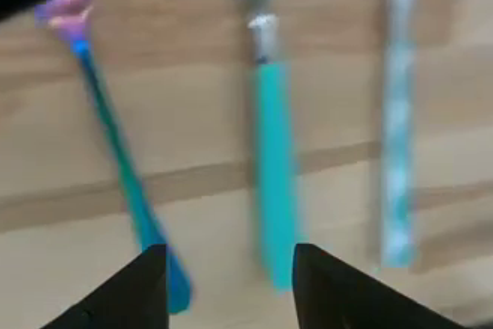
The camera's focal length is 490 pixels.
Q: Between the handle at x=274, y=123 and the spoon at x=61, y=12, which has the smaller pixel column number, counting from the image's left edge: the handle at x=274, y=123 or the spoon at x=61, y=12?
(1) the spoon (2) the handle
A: 1
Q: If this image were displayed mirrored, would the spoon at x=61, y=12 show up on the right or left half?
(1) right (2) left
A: 1
